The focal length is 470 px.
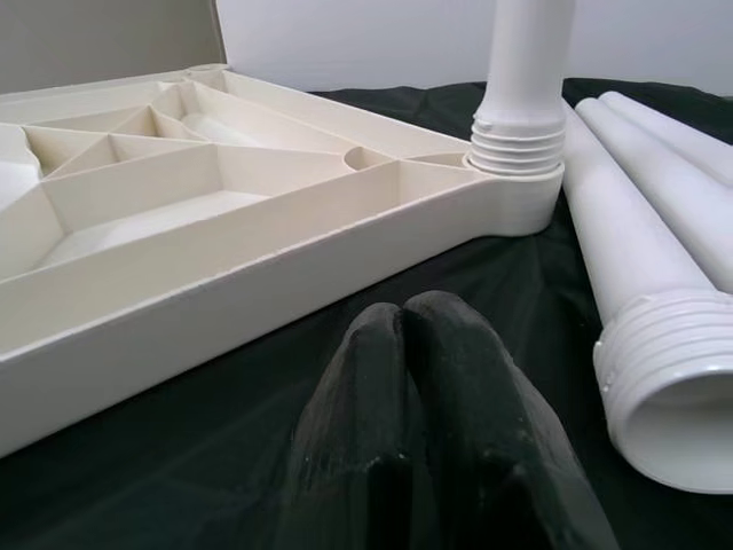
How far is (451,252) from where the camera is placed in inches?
8.34

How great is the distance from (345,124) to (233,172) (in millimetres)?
80

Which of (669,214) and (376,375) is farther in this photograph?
(669,214)

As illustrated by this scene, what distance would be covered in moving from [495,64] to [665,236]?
0.325 feet

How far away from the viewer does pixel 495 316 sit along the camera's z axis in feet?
0.570

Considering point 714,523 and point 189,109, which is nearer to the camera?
point 714,523

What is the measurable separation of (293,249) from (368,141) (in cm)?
16.1

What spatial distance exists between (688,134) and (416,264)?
0.641 feet

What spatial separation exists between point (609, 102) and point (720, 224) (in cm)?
22.3

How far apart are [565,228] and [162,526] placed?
21.0 centimetres

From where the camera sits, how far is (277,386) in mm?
148

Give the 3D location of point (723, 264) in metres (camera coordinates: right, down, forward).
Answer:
(0.123, -0.001, 0.159)

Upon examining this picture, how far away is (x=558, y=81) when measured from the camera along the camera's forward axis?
19.7 cm

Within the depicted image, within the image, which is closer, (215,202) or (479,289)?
(479,289)

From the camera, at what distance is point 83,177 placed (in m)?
0.235

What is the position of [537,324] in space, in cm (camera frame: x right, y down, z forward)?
(6.3, 2.1, 17.0)

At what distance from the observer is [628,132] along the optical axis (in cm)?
27.3

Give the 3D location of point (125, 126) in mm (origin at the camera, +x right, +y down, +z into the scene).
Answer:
(-169, -99, 326)

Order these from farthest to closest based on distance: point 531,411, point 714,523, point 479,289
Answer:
point 479,289 > point 714,523 > point 531,411

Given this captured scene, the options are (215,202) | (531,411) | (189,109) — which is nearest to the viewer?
(531,411)

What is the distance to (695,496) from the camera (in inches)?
4.33

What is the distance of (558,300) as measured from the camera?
0.600 feet

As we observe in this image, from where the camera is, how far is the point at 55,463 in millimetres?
126
